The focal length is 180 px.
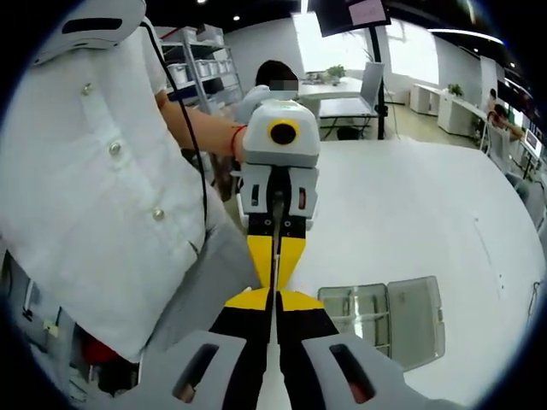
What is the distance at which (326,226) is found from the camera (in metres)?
0.405

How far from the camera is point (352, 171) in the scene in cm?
53.4

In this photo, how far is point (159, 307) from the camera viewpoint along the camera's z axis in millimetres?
161

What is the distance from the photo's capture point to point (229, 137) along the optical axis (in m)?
0.263

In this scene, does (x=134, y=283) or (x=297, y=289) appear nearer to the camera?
(x=134, y=283)

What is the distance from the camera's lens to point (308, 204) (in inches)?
6.56

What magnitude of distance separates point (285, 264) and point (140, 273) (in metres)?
0.148

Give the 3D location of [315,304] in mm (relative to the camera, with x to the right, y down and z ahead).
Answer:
(22, 50, 84)

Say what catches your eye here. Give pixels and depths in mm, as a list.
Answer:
- box (389,320): 194 mm

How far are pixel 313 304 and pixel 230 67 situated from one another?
3.592 m

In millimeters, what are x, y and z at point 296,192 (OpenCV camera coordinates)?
(21, -16, 172)

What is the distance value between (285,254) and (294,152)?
0.094 meters

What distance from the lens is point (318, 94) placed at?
170.6cm

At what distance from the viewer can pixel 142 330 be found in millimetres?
132

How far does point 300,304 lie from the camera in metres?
0.085

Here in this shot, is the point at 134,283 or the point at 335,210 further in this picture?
the point at 335,210

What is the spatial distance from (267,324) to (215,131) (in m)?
0.279

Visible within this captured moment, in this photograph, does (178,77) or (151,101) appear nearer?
(151,101)
